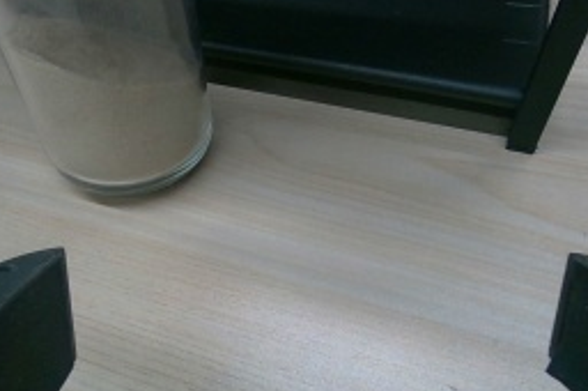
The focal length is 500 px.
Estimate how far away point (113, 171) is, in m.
0.23
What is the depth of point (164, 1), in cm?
19.5
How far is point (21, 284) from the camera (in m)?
0.08
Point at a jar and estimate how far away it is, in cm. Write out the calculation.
Pixel: (95, 70)
Edges: (14, 82), (195, 49)
Apparent size = √((195 − 14)² + (82 − 49)²) = 184 px
Real size ≈ 7.8 cm
Distance from the camera = focal length × real size / apparent size = 500 × 7.8 / 184 = 21.2 cm
